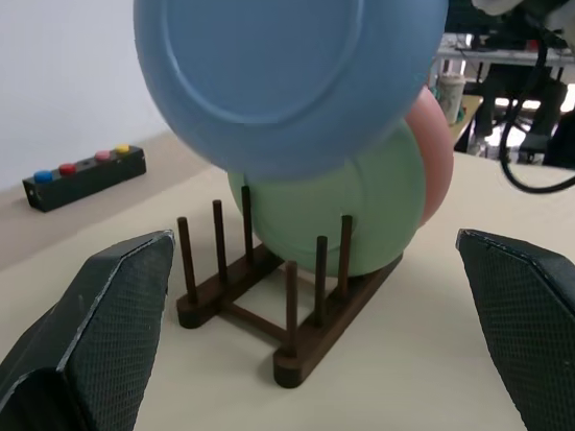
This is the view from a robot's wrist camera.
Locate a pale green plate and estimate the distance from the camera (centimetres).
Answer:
column 351, row 208, 32.6 cm
